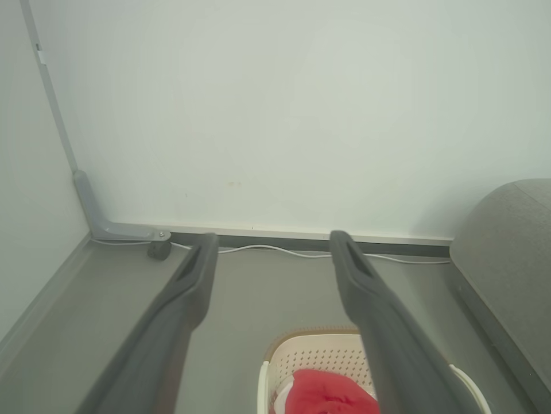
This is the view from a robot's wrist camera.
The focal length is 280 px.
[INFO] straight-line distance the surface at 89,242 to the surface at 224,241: 372 mm.
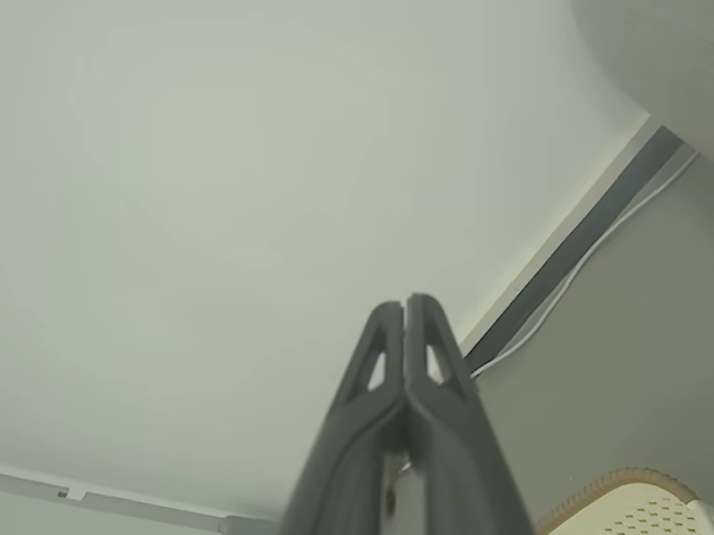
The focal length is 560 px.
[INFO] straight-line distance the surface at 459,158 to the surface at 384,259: 175 mm.
